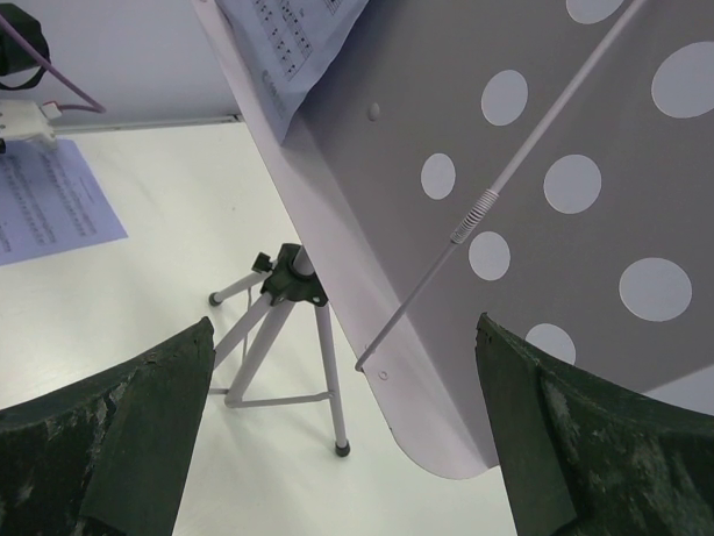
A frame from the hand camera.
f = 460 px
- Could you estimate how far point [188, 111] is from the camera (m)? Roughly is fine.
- 0.95 m
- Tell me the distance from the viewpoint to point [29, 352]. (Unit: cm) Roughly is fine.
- 53 cm
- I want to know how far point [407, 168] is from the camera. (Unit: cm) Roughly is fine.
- 21 cm
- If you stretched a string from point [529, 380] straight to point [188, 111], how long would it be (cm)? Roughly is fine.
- 99 cm
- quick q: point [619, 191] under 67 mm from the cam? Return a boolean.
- false
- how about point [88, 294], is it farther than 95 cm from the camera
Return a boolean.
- false
